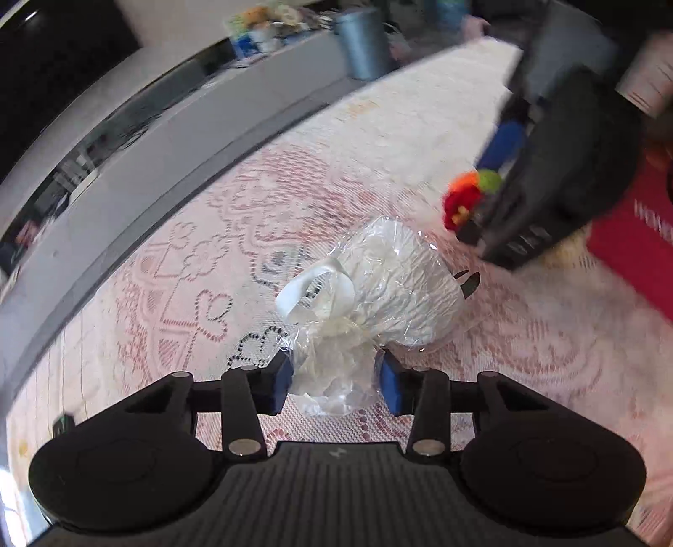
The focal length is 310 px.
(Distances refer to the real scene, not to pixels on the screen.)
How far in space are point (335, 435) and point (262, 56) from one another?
1.645m

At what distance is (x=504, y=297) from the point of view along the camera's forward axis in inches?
6.48

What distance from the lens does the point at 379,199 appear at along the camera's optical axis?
0.783 feet

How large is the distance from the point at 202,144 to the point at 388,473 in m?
1.525

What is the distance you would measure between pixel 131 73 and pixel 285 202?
4.884 feet

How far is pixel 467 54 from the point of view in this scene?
0.393m

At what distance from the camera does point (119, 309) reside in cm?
26.7

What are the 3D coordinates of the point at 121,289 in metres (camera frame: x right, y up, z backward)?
(-0.236, -0.010, -0.285)

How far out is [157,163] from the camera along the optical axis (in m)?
1.187

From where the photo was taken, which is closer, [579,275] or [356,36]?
[579,275]

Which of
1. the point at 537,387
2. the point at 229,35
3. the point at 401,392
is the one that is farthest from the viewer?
the point at 229,35

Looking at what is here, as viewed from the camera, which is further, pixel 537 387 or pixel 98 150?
pixel 98 150

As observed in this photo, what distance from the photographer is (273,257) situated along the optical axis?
0.774ft

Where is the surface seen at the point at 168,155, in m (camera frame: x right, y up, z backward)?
(-0.763, 0.569, -1.193)

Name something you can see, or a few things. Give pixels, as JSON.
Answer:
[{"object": "pink-and-white lace tablecloth", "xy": [177, 269]}]

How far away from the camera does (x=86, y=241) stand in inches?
44.69

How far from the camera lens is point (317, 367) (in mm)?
125

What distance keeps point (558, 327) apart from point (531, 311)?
0.063 feet
